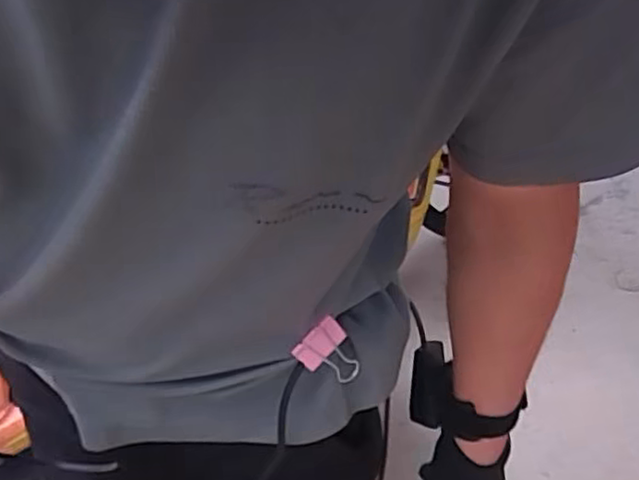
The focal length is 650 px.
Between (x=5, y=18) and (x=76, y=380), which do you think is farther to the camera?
(x=76, y=380)

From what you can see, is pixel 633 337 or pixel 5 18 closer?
pixel 5 18

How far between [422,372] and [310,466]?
0.142m

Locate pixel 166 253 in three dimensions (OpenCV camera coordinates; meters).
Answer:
(-0.065, 0.006, 0.279)

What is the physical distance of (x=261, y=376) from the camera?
1.305 ft

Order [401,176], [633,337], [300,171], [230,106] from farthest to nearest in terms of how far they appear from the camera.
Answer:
[633,337]
[401,176]
[300,171]
[230,106]

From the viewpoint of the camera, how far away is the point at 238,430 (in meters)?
0.432

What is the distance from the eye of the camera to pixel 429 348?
56.9 centimetres

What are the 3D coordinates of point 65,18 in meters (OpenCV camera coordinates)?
(-0.076, -0.066, 0.199)

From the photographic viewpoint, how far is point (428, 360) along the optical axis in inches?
22.22

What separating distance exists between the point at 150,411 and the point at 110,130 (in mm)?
242

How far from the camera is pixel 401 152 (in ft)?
0.883

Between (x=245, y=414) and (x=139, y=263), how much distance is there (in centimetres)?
17.0

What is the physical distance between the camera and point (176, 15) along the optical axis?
19.6 centimetres

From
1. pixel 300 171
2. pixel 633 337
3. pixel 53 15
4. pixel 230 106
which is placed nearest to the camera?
pixel 53 15

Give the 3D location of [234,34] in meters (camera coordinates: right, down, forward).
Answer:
(-0.027, -0.065, 0.207)

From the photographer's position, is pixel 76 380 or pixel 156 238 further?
pixel 76 380

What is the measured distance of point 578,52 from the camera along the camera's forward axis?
0.830 ft

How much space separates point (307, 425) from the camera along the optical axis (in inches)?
17.18

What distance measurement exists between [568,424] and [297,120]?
1309 millimetres

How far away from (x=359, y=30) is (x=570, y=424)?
1.326 meters

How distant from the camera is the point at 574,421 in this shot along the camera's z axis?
135.5 centimetres

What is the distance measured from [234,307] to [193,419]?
0.458ft
